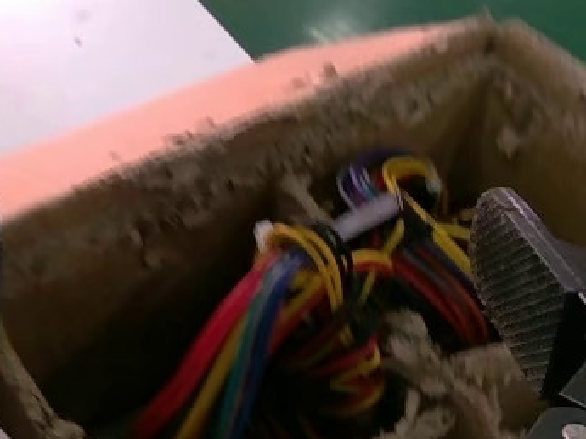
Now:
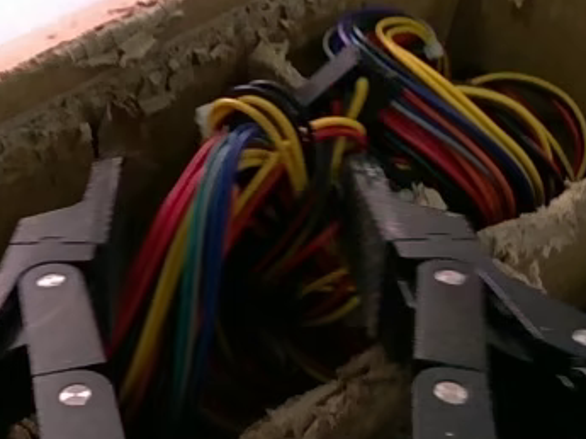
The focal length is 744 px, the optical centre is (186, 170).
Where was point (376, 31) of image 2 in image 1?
[382, 171]
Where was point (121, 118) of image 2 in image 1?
[166, 230]
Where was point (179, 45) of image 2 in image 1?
[218, 172]
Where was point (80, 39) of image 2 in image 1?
[140, 165]
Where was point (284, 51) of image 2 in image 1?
[306, 183]
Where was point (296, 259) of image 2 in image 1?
[299, 362]
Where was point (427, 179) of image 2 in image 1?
[414, 305]
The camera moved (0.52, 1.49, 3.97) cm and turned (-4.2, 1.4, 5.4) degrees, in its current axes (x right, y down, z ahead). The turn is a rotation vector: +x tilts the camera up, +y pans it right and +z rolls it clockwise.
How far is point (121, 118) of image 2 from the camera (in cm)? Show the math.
In image 1: (166, 230)
Lens distortion: small
Without the rotation = (166, 230) rotated by (4.2, -1.4, -5.4) degrees = (151, 178)
Parallax in y = 178 - 118 = 60 px
Pixels from centre = 178 - 170 = 8 px
Depth = (focal length × move down - pixels from centre × move ahead) / parallax = (744 × 1.49 - 8 × 3.97) / 60 = (1108.56 - 31.76) / 60 = 1076.8 / 60 = 17.9 cm
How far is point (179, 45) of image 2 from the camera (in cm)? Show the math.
In image 1: (218, 172)
Lens distortion: small
Without the rotation = (218, 172) rotated by (4.2, -1.4, -5.4) degrees = (197, 115)
Parallax in y = 115 - 45 = 70 px
Pixels from centre = 115 - 170 = -55 px
Depth = (focal length × move down - pixels from centre × move ahead) / parallax = (744 × 1.49 - (-55) × 3.97) / 70 = (1108.56 - (-218.35)) / 70 = 1326.91 / 70 = 19.0 cm
